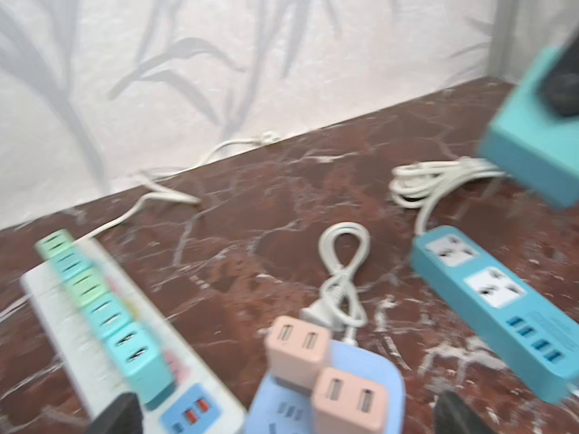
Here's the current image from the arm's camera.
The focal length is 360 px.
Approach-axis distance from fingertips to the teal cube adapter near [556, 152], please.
Approx. 6.7 centimetres.
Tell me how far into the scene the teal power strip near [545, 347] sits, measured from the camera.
Approx. 26.2 centimetres.
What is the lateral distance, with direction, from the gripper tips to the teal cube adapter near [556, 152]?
10.2 centimetres right.
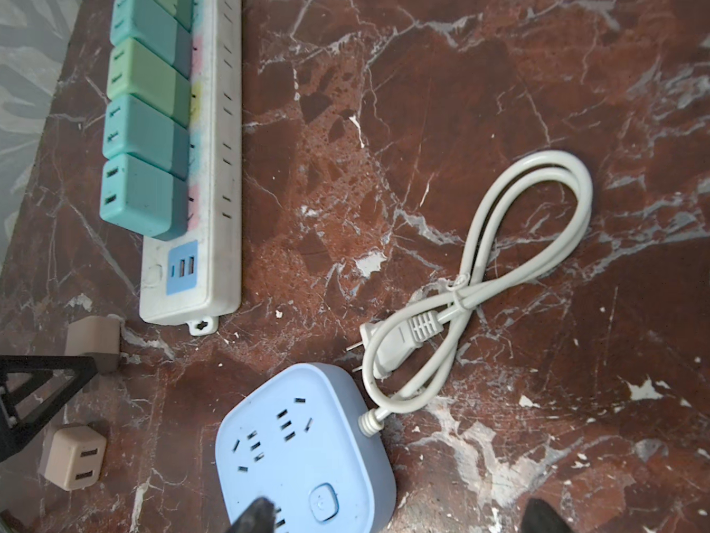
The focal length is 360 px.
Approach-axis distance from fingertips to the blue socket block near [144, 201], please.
Approx. 18.4 centimetres.
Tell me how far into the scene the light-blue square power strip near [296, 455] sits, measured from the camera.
Approx. 19.8 centimetres.
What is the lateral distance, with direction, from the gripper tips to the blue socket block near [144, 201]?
16.3 centimetres left.
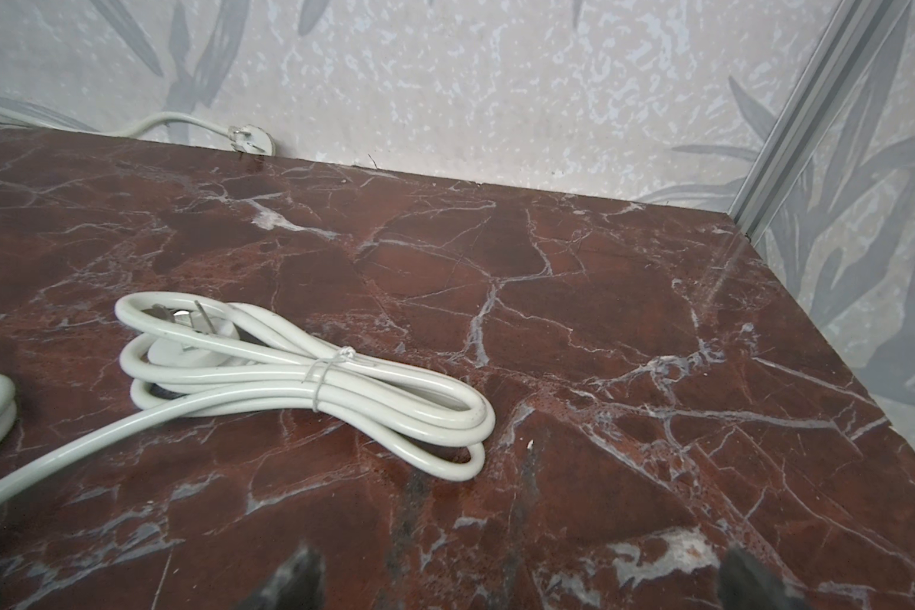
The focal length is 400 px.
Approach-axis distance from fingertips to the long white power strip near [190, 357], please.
Approx. 9.8 centimetres.
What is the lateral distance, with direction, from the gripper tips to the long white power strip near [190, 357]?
14.5 centimetres left.
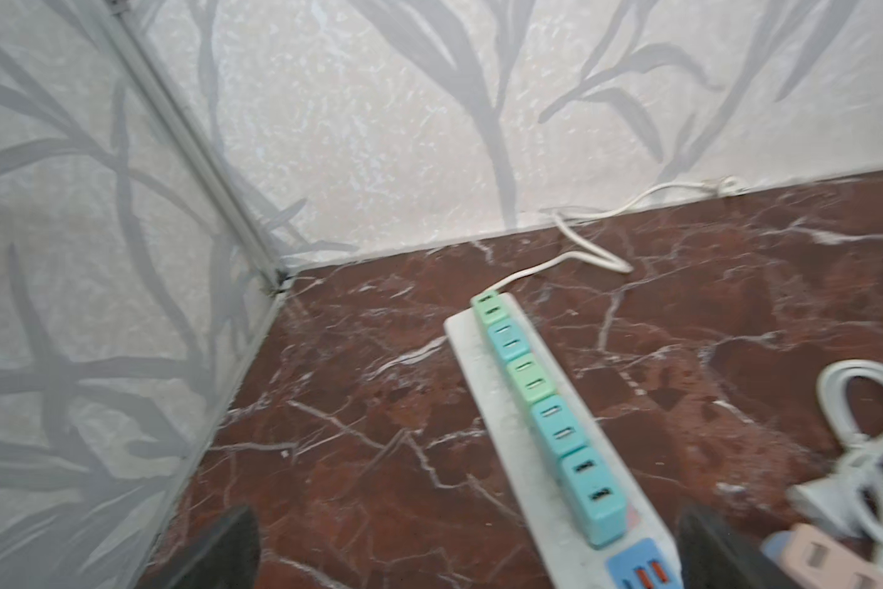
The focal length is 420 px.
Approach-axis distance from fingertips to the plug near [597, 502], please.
Approx. 10.7 centimetres.
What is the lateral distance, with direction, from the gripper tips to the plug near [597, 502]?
7.8 centimetres right.
